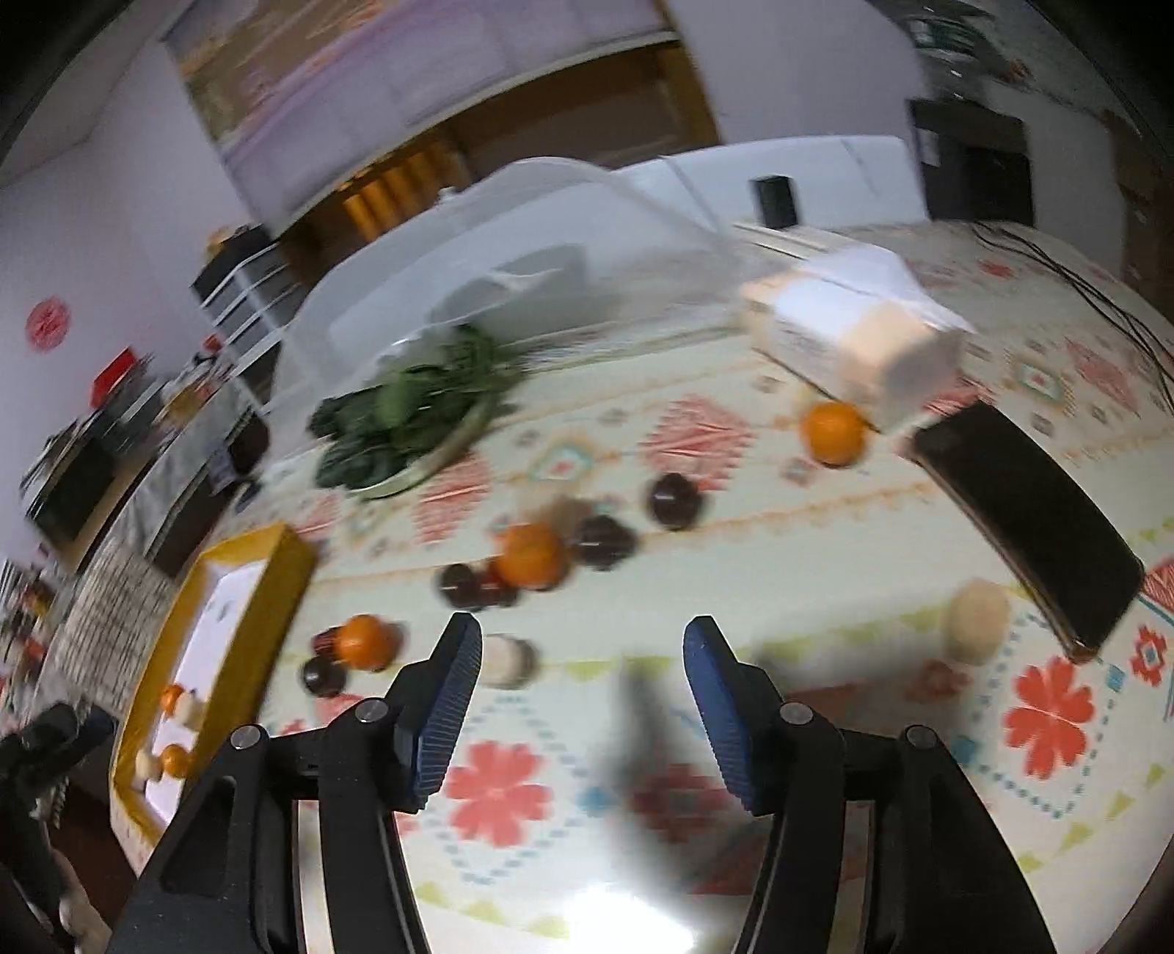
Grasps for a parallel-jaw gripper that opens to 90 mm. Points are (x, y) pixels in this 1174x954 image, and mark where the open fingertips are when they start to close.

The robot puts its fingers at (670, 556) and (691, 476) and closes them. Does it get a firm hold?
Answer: Yes

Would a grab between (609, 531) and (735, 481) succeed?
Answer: No

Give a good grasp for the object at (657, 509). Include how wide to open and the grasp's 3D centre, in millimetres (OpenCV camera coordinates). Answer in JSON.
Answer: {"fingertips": [[631, 511], [723, 512]], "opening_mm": 51, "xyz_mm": [51, 3, 235]}

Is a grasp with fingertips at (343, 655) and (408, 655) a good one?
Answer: Yes

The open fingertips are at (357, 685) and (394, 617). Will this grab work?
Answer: Yes

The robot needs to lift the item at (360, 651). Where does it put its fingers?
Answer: [[351, 688], [399, 614]]

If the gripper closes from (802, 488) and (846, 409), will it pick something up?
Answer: No

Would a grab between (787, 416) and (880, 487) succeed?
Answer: Yes

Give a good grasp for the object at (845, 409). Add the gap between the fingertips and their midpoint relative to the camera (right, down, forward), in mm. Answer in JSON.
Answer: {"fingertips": [[792, 417], [875, 484]], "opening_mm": 72, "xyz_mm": [138, -33, 219]}

